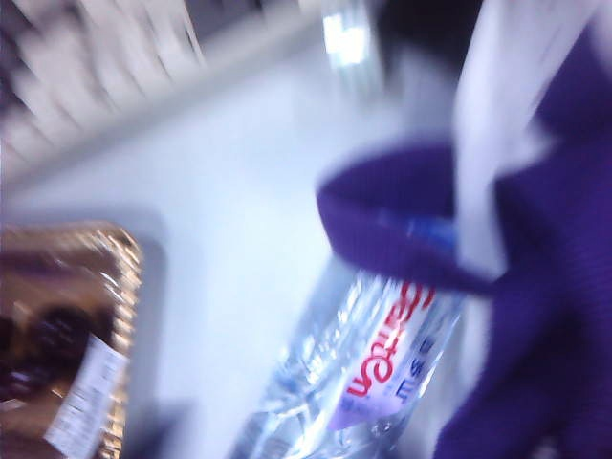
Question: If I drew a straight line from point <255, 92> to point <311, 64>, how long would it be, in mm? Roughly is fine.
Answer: 36 millimeters

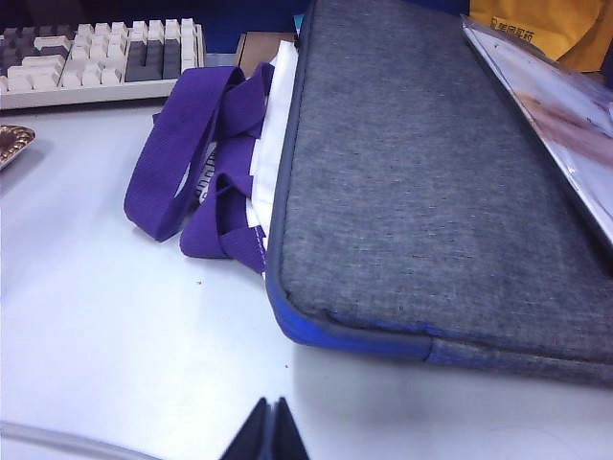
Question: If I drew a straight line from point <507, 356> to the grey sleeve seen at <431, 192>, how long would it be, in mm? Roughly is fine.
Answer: 101 millimeters

